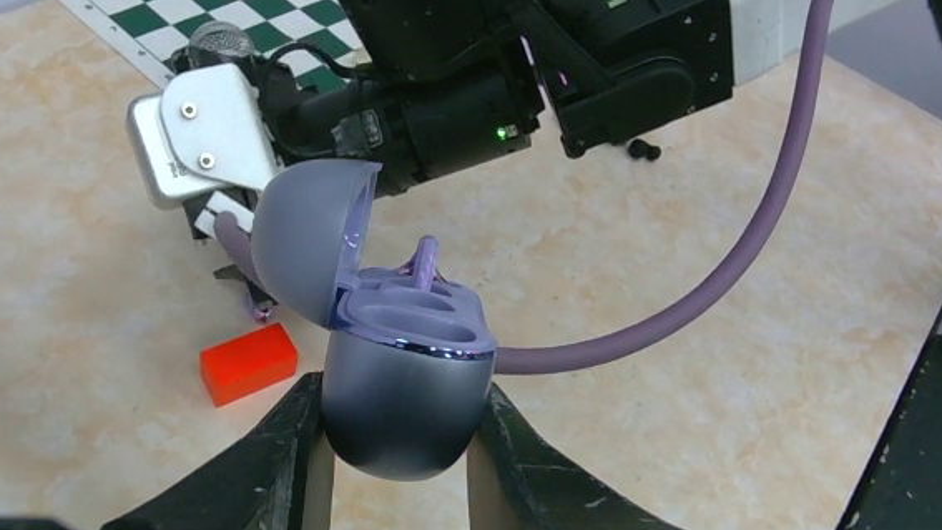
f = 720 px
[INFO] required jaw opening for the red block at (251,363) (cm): 3
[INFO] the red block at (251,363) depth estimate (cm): 40
